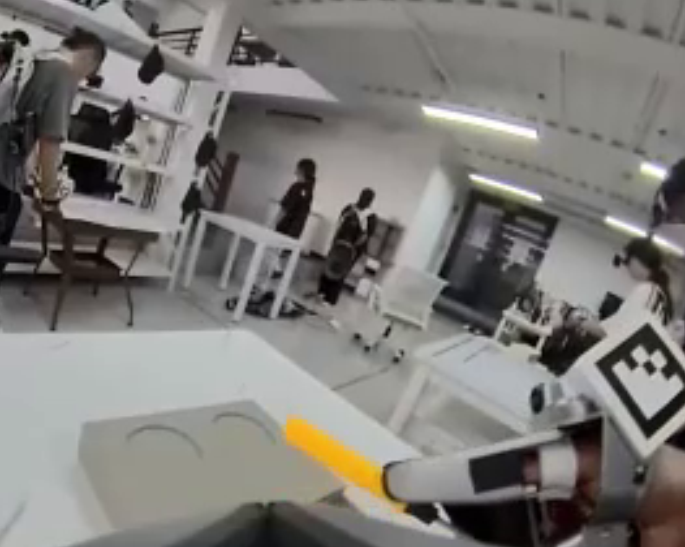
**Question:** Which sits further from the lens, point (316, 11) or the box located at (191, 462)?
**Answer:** point (316, 11)

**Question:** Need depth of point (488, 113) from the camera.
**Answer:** 3.71 meters

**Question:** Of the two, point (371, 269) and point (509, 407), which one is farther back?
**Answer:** point (371, 269)

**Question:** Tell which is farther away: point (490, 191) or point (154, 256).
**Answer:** point (490, 191)

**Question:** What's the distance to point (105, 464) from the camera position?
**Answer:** 0.29 meters

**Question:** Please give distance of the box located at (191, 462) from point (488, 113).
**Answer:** 4.10 meters

